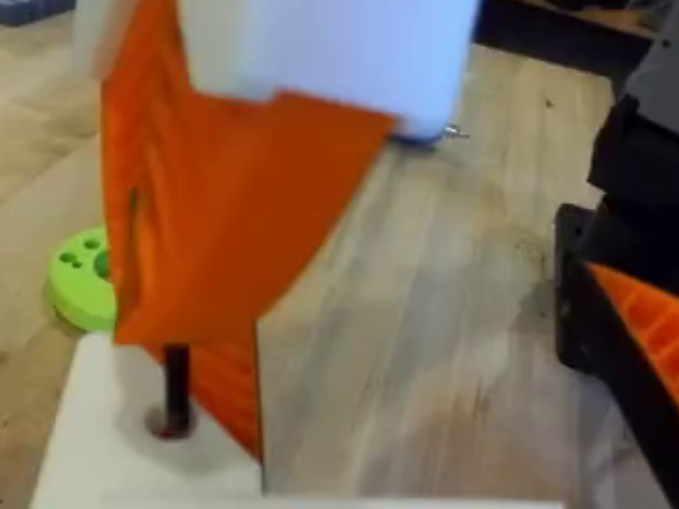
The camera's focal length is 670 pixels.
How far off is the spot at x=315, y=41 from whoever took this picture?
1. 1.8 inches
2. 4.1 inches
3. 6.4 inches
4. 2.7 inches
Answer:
4.
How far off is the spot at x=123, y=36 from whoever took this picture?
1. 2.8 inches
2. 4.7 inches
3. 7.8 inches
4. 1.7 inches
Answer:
2.
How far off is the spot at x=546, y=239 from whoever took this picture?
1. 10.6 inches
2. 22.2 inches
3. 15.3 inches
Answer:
2.
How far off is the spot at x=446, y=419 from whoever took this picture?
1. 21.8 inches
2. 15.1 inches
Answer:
2.
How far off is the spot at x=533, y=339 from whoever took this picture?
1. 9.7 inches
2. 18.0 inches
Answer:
2.
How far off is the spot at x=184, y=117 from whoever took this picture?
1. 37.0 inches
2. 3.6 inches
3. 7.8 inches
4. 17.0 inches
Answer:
2.
